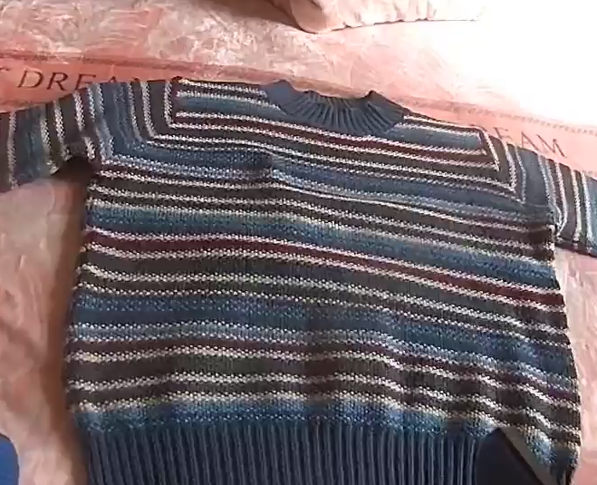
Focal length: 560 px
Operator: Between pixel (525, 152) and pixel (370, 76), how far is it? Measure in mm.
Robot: 262 millimetres
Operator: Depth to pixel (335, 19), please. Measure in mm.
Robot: 870 millimetres
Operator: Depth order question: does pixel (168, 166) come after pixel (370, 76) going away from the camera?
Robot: no
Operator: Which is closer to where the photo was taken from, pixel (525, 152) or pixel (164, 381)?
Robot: pixel (164, 381)
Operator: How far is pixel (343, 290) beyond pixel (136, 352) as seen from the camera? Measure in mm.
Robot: 81 millimetres
